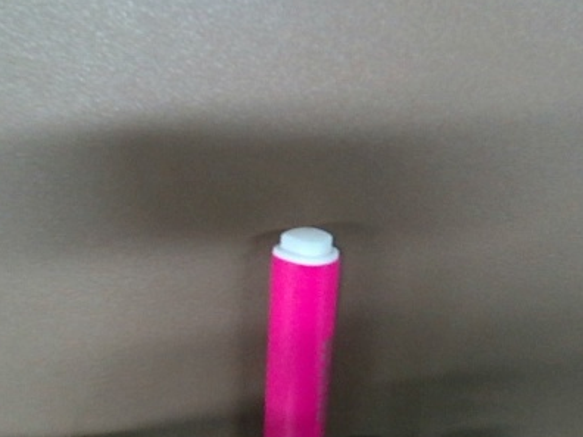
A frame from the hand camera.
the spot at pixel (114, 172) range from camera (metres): 0.123
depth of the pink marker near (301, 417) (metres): 0.129
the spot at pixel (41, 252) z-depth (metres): 0.125
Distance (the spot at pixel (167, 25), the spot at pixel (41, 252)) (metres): 0.056
